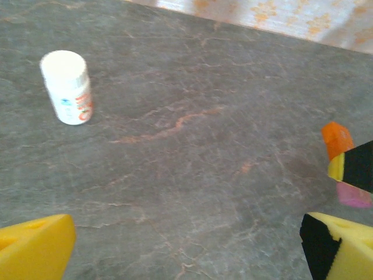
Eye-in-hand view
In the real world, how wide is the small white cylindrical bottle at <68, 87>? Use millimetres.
About 45 mm across.
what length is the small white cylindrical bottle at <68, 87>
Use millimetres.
87 mm, roughly.
